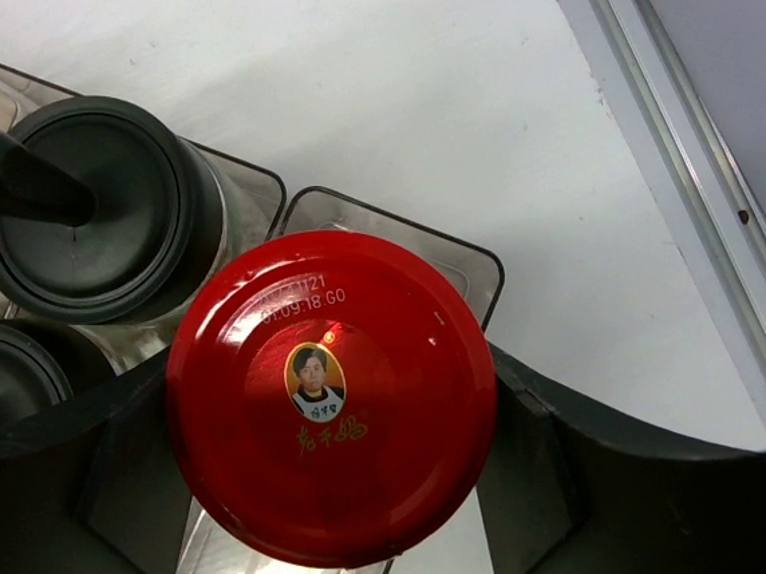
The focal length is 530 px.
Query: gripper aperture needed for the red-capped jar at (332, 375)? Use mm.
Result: 61 millimetres
